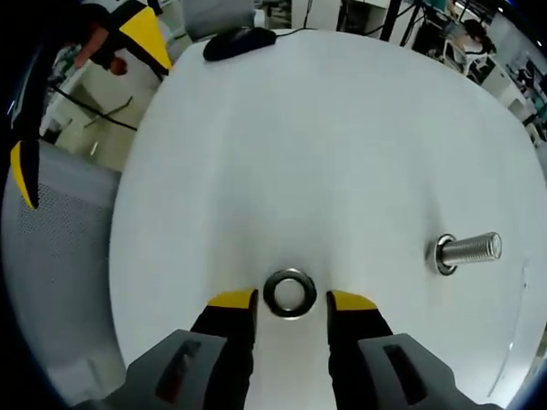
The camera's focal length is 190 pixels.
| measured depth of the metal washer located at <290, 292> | 119 mm |
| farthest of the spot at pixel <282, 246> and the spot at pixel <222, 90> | the spot at pixel <222, 90> |
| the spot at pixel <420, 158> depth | 140 mm |
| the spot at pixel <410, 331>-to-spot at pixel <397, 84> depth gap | 75 mm |
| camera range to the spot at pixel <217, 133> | 162 mm |
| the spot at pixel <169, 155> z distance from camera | 161 mm |
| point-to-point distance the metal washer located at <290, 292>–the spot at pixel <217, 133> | 145 mm |
